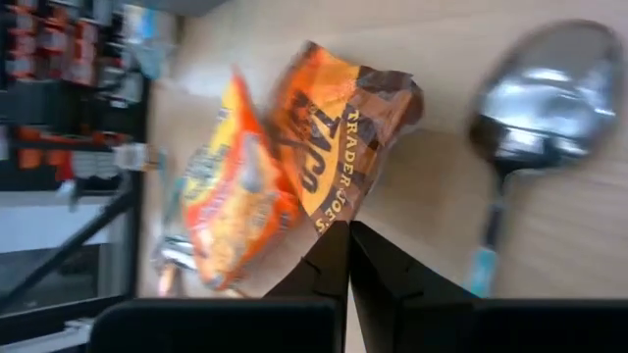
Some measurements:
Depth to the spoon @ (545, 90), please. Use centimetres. That's 10.2 centimeters.
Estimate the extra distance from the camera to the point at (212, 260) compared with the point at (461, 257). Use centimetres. The point at (212, 260) is 10.4 centimeters farther back.
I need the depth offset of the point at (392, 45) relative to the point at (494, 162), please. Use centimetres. Roughly 3.7 centimeters farther from the camera.
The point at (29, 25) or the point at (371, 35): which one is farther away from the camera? Farther: the point at (29, 25)
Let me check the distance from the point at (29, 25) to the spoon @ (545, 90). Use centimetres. The distance is about 226.8 centimeters.
